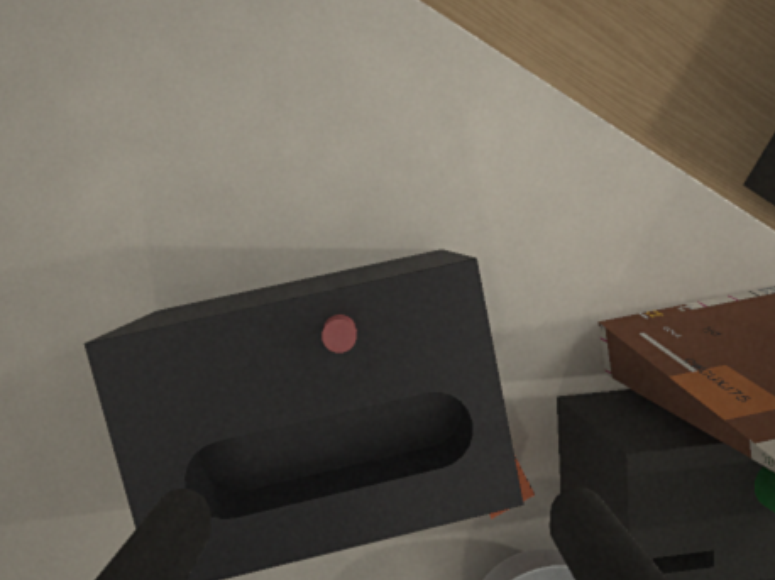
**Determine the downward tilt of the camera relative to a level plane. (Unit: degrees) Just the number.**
81

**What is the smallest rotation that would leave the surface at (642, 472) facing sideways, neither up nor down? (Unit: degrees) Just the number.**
90

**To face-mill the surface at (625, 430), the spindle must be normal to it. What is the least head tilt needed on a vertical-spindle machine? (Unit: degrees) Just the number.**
90

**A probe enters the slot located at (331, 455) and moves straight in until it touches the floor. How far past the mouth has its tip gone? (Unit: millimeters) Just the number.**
22

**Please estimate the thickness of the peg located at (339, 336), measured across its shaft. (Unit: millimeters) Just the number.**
15

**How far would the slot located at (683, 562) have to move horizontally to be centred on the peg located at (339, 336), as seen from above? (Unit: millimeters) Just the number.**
209

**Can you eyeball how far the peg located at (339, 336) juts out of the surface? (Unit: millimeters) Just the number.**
10

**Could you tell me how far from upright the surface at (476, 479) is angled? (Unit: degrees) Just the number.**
90

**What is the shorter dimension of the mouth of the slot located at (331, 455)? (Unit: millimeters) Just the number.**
37

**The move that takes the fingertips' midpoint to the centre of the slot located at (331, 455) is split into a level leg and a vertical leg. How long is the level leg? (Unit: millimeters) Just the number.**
47

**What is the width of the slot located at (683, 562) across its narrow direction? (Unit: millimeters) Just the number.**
9

